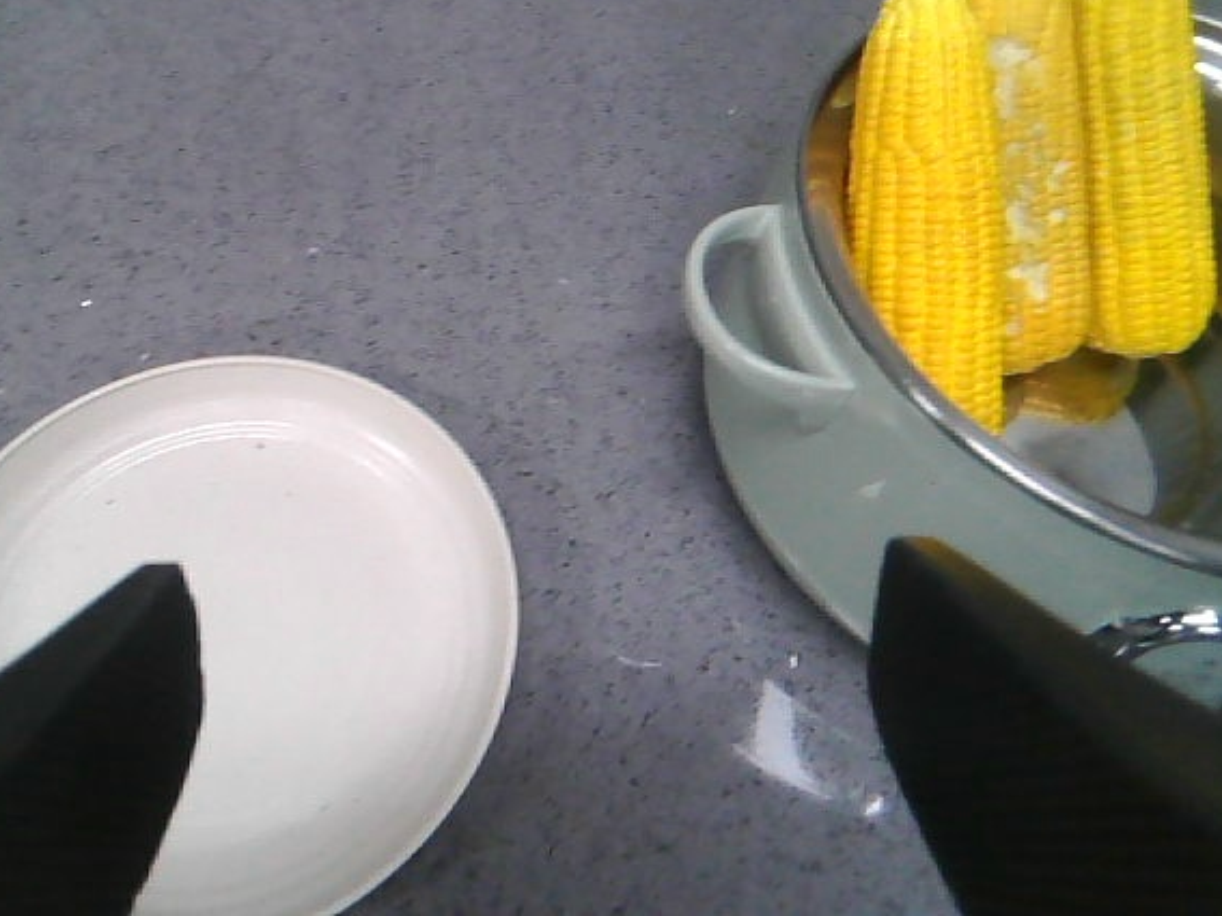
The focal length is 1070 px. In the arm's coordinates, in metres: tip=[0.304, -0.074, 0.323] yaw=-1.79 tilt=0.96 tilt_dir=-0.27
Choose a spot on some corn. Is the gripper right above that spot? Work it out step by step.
Corn: at (1134, 33)
Spot straight below the gripper: (443, 894)
Error right in the picture ≈ 0.209 m
Error up in the picture ≈ 0.242 m
Picture right, in the arm's axes = (cos(yaw), sin(yaw)) = (cos(-1.79), sin(-1.79)) = (-0.217, -0.976)
Picture up, in the arm's axes = (-sin(yaw), cos(yaw)) = (0.976, -0.217)
Move = error right * picture right + error up * picture up = 0.209 * (-0.217, -0.976) + 0.242 * (0.976, -0.217) = (0.191, -0.256) m
Target = tip + move = (0.304, -0.074) + (0.191, -0.256) = (0.495, -0.330) m
Distance to move = sqrt(0.191^2 + (-0.256)^2) = 0.319 m
Lined up (within 0.02 m)? 0.319 >= 0.02, so no
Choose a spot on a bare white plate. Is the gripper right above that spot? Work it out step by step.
Bare white plate: at (335, 533)
Spot straight below the gripper: (443, 894)
Error right in the picture ≈ -0.045 m
Error up in the picture ≈ 0.114 m
Picture right, in the arm's axes = (cos(yaw), sin(yaw)) = (cos(-1.79), sin(-1.79)) = (-0.217, -0.976)
Picture up, in the arm's axes = (-sin(yaw), cos(yaw)) = (0.976, -0.217)
Move = error right * picture right + error up * picture up = -0.045 * (-0.217, -0.976) + 0.114 * (0.976, -0.217) = (0.121, 0.019) m
Target = tip + move = (0.304, -0.074) + (0.121, 0.019) = (0.425, -0.055) m
Distance to move = sqrt(0.121^2 + 0.019^2) = 0.122 m
Lined up (within 0.02 m)? 0.122 >= 0.02, so no
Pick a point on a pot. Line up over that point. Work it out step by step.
Pot: at (1115, 522)
Spot straight below the gripper: (443, 894)
Error right in the picture ≈ 0.157 m
Error up in the picture ≈ 0.071 m
Picture right, in the arm's axes = (cos(yaw), sin(yaw)) = (cos(-1.79), sin(-1.79)) = (-0.217, -0.976)
Picture up, in the arm's axes = (-sin(yaw), cos(yaw)) = (0.976, -0.217)
Move = error right * picture right + error up * picture up = 0.157 * (-0.217, -0.976) + 0.071 * (0.976, -0.217) = (0.035, -0.169) m
Target = tip + move = (0.304, -0.074) + (0.035, -0.169) = (0.339, -0.243) m
Distance to move = sqrt(0.035^2 + (-0.169)^2) = 0.173 m
Lined up to begin with (within 0.02 m)? 0.173 >= 0.02, so no
